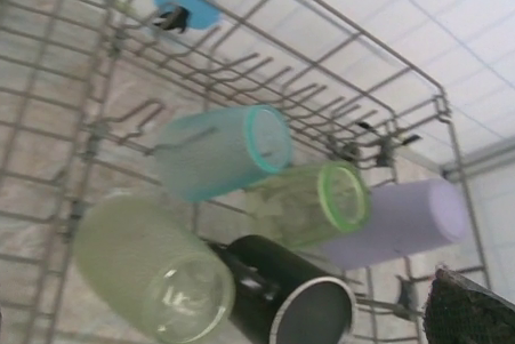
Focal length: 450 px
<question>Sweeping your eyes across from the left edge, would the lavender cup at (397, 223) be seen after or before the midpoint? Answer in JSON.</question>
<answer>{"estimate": "after"}</answer>
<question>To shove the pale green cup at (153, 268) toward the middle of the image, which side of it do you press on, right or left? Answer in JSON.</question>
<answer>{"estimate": "left"}</answer>
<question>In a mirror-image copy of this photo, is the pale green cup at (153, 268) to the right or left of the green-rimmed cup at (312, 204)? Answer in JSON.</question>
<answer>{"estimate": "right"}</answer>
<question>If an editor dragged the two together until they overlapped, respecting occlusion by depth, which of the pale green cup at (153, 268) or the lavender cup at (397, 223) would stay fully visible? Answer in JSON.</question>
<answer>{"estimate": "the pale green cup"}</answer>
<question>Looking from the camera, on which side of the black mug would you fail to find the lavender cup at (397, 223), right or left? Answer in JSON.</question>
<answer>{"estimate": "left"}</answer>
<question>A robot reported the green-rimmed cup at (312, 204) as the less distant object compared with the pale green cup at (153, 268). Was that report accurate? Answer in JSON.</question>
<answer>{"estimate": "no"}</answer>
